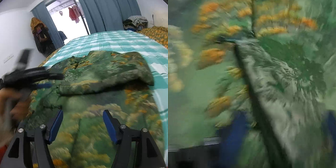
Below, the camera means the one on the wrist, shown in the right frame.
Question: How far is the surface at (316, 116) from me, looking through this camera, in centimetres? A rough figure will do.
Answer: 13 cm

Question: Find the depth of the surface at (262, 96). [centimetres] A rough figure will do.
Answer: 12 cm

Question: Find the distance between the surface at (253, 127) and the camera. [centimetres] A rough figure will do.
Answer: 12 cm

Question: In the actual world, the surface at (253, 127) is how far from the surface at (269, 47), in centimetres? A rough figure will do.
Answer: 9 cm

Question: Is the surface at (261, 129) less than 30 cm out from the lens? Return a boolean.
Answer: True

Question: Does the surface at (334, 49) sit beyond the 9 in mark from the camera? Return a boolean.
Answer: False

